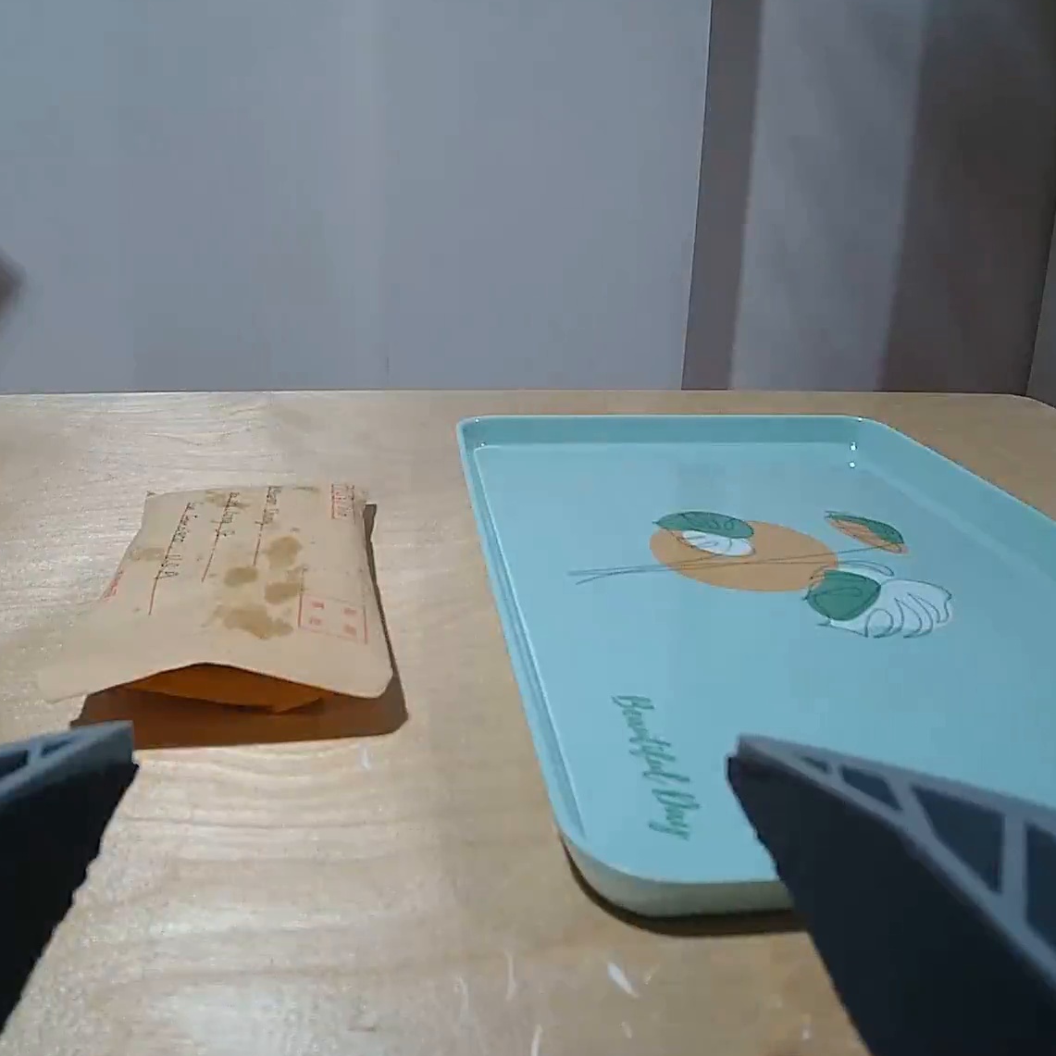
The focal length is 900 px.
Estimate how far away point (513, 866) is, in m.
0.197
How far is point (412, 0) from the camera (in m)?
1.331
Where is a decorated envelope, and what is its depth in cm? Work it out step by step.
Position in the image: (253, 586)
Endpoints: (84, 615), (377, 590)
Apparent size = √((377 - 84)² + (615 - 590)²) = 294 px
Real size ≈ 8.8 cm
Distance from the camera = focal length · real size / apparent size = 900 · 8.8 / 294 = 26.9 cm
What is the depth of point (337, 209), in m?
1.579
